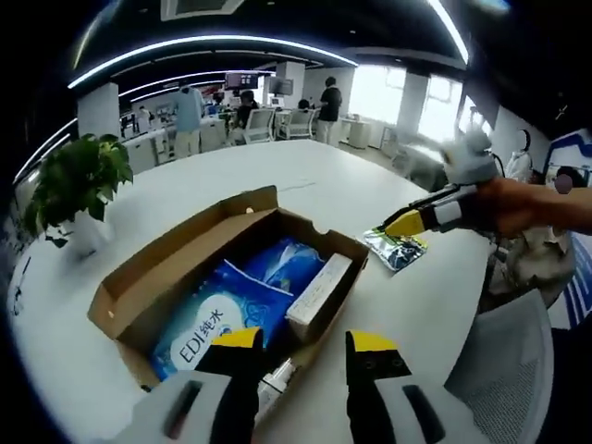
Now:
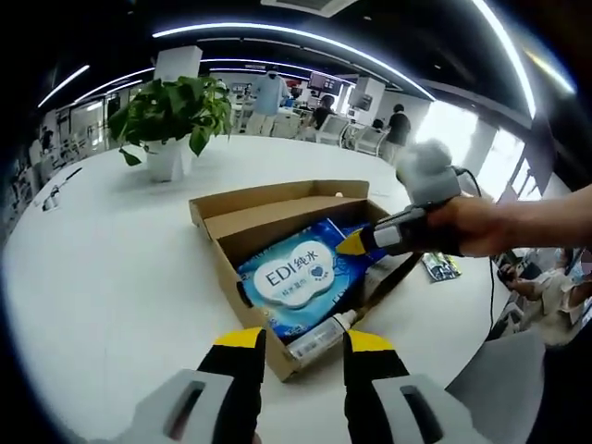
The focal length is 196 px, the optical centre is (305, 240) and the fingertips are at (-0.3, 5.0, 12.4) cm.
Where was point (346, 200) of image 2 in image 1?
[257, 216]
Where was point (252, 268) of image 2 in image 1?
[166, 348]
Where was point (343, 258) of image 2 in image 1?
[254, 304]
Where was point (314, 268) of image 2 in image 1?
[221, 331]
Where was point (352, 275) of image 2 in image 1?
[270, 323]
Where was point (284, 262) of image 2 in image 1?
[191, 332]
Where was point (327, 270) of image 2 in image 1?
[237, 329]
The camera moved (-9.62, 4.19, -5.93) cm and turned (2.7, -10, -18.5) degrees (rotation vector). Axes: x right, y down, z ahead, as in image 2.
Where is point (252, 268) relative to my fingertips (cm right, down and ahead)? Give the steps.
Same point in image 1: (166, 348)
Lens distortion: too large to triangulate
Depth ~ 24.1 cm
Right of the camera ~ -6.6 cm
Down from the camera ~ 3.6 cm
From the fingertips = (right, down, depth) - fingertips = (-6.6, 3.6, 24.1) - (-0.3, 5.0, 12.4) = (-6.3, -1.4, 11.7) cm
If I closed now, would that point be between the fingertips? no
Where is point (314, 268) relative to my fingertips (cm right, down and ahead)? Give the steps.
Same point in image 1: (221, 331)
Lens distortion: too large to triangulate
Depth ~ 24.9 cm
Right of the camera = (x - centre x) * depth / focal length = (314 - 305) * 24.9 / 196 = 1.1 cm
Down from the camera = (y - centre y) * depth / focal length = (268 - 240) * 24.9 / 196 = 3.6 cm
From the fingertips = (right, down, depth) - fingertips = (1.1, 3.6, 24.9) - (-0.3, 5.0, 12.4) = (1.4, -1.4, 12.5) cm
If I closed now, would that point be between the fingertips? no
